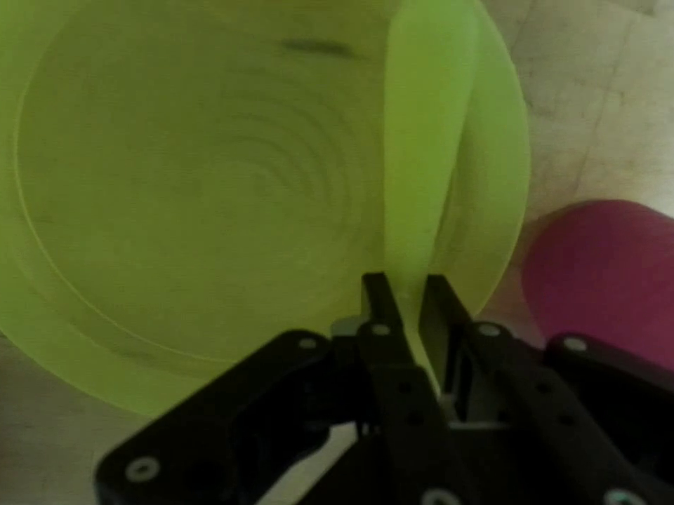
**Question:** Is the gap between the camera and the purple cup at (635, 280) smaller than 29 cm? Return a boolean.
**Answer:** True

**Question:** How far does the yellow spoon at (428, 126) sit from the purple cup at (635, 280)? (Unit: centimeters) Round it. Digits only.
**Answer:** 8

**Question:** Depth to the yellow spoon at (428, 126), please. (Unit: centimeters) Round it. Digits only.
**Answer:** 14

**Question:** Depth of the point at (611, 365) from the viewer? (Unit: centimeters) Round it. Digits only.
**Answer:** 12

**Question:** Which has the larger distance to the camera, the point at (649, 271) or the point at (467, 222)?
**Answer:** point at (467, 222)

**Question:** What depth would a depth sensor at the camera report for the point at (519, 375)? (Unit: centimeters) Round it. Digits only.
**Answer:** 10

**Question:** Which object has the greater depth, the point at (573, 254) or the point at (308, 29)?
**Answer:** point at (573, 254)

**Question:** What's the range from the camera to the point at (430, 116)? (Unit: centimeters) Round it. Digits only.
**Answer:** 14

